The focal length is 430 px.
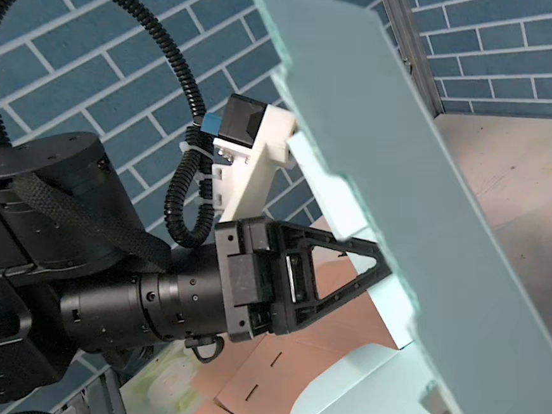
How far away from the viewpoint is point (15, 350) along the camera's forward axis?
0.29 meters

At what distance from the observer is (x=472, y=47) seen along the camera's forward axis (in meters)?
0.73

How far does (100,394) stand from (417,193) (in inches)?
28.06

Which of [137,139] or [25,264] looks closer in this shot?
[25,264]

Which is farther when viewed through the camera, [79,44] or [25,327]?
[79,44]

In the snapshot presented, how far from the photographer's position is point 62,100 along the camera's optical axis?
2.199 feet

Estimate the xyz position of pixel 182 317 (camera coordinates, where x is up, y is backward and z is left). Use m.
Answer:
(-0.066, -0.292, 0.054)

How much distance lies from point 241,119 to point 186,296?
109mm

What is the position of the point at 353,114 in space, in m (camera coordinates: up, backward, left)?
(0.017, -0.087, -0.016)

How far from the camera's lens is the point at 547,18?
574mm

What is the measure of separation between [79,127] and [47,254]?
43.4 centimetres

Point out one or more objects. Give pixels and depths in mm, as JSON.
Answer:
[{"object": "raised panel", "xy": [413, 203], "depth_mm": 84}]

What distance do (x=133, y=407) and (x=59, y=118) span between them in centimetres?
36.0

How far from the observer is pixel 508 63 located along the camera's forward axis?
67.3cm

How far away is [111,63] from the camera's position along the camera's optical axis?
26.89 inches

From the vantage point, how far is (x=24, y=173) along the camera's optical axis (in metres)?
0.26

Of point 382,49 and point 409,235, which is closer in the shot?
point 409,235

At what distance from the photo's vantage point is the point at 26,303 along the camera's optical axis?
0.30 m
